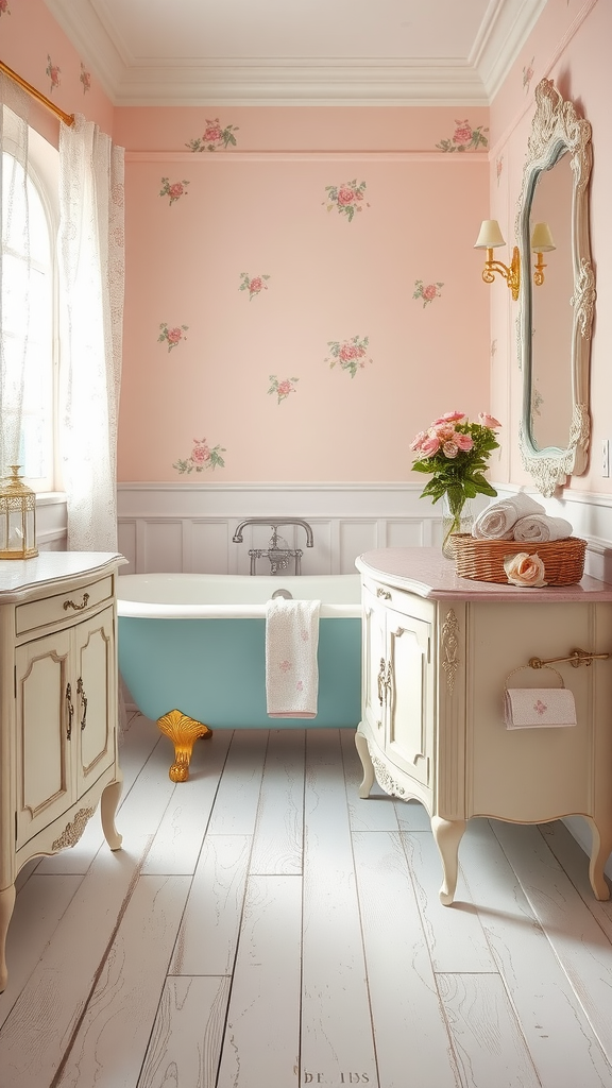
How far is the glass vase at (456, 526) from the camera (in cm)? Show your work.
Endpoints: (446, 494), (444, 558)
Actual size: about 20.3 cm
Apparent size = sqrt((446 - 444)^2 + (558 - 494)^2) = 64 px
Focal length: about 840 px
Depth = focal length * actual size / apparent size = 840 * 20.3 / 64 = 266.4 cm
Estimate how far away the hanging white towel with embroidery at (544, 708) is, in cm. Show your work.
Endpoints: (504, 709), (575, 708)
Actual size: about 17.4 cm
Apparent size = sqrt((575 - 504)^2 + (709 - 708)^2) = 71 px
Depth = focal length * actual size / apparent size = 840 * 17.4 / 71 = 205.9 cm
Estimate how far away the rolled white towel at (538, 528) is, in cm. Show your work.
Endpoints: (513, 528), (572, 528)
Actual size: about 15.7 cm
Apparent size = 572 - 513 = 59 px
Depth = focal length * actual size / apparent size = 840 * 15.7 / 59 = 223.5 cm
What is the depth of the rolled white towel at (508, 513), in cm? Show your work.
Endpoints: (474, 537), (530, 497)
Actual size: about 18.5 cm
Apparent size = sqrt((530 - 474)^2 + (537 - 497)^2) = 69 px
Depth = focal length * actual size / apparent size = 840 * 18.5 / 69 = 225.2 cm
